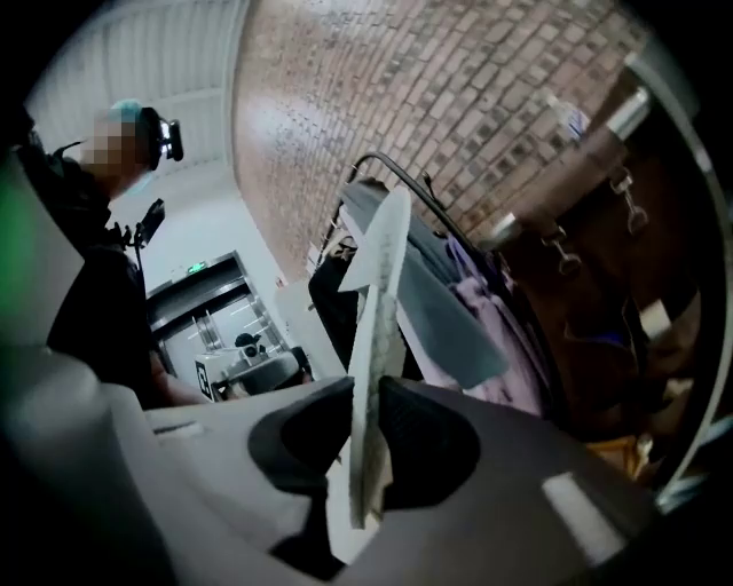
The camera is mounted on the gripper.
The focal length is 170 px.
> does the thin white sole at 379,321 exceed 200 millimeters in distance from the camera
no
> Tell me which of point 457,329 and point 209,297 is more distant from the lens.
point 209,297
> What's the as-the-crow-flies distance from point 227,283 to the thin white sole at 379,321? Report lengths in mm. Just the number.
3206
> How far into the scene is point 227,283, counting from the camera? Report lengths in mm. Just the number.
2341
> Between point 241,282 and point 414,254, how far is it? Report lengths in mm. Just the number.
2971
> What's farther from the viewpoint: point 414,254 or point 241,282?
point 241,282
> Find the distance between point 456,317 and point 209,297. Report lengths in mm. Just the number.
3168
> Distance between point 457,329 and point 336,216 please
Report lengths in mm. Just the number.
714
